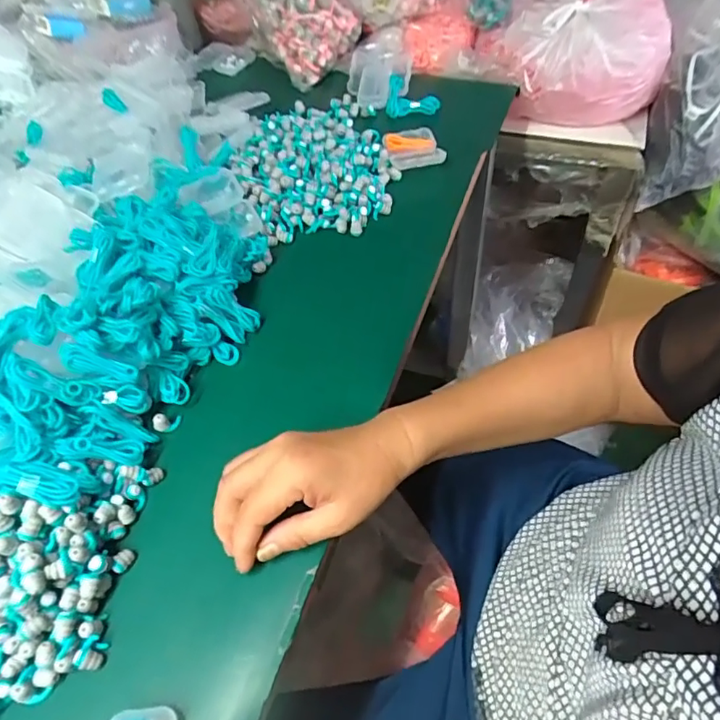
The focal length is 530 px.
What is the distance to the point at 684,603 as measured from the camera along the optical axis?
0.783 feet

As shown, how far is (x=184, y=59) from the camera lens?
2.346 ft

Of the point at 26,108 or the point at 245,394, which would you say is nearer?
the point at 245,394

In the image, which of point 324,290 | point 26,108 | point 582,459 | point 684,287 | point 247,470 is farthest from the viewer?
point 684,287

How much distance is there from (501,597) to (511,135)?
23.76 inches

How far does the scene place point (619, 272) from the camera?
854 millimetres

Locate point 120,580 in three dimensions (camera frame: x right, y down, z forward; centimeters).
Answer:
(-15.2, 14.1, 33.7)

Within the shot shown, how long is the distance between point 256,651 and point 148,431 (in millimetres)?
178

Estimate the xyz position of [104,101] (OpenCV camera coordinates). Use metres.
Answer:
(-0.269, -0.273, 0.585)

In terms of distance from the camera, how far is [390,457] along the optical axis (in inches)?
12.78

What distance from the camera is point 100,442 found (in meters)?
0.365

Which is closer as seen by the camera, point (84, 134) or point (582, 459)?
point (582, 459)

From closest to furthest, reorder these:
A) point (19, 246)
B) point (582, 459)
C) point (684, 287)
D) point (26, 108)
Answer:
point (19, 246) < point (582, 459) < point (26, 108) < point (684, 287)

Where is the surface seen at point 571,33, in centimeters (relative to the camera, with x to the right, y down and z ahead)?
(25.6, -39.1, 64.3)

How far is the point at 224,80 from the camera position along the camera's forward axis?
29.17 inches

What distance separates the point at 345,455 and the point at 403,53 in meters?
0.586

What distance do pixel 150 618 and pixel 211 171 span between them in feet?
1.326

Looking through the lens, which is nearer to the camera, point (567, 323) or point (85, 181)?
point (85, 181)

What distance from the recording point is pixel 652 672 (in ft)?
0.780

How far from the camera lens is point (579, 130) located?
27.80 inches

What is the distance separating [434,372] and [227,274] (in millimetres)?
789

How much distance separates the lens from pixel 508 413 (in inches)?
14.34

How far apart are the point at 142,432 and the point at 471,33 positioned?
0.656 meters
